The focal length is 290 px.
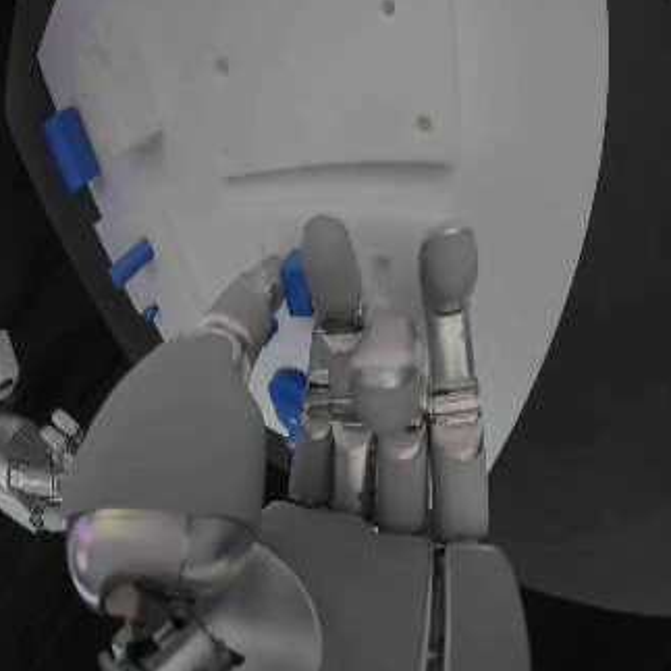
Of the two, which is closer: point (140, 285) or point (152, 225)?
point (152, 225)

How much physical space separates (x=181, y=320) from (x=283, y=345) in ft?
0.36

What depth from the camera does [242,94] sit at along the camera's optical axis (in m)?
0.09

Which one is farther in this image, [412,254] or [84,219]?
[84,219]

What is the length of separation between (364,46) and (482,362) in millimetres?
115

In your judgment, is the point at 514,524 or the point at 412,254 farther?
the point at 514,524

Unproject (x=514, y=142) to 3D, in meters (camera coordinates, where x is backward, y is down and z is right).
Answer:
(-0.076, -0.049, 0.060)

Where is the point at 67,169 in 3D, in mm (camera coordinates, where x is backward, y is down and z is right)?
(-149, -115, -213)

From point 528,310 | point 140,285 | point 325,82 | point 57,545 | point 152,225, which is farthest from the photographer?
point 57,545

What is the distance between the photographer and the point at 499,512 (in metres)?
0.20

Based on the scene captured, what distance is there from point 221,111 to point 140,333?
1.364 feet

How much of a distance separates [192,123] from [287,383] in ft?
0.49

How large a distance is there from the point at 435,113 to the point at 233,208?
0.355 ft

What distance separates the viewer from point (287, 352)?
20.1 centimetres

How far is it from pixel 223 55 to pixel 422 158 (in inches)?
3.29

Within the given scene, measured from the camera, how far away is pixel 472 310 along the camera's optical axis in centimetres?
11.4

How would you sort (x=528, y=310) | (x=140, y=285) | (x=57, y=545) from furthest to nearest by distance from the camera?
(x=57, y=545) > (x=140, y=285) > (x=528, y=310)

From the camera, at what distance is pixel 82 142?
0.15m

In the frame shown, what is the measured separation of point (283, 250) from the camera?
5.32 inches

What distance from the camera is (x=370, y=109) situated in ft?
0.27

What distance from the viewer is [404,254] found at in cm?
10.9

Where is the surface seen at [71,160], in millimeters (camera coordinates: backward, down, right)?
(-148, -120, -208)

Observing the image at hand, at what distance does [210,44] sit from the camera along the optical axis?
0.281ft
